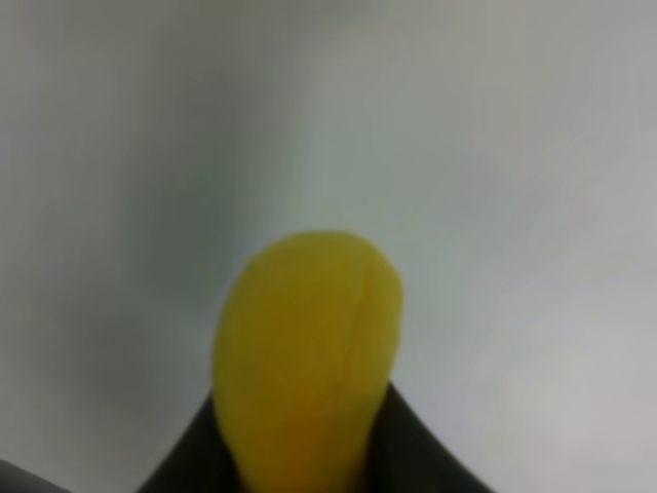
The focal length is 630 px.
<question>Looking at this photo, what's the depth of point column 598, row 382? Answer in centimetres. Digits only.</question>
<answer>22.6</answer>
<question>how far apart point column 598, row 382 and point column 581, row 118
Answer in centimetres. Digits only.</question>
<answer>9.3</answer>
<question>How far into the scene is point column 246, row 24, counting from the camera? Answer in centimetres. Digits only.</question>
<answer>21.4</answer>
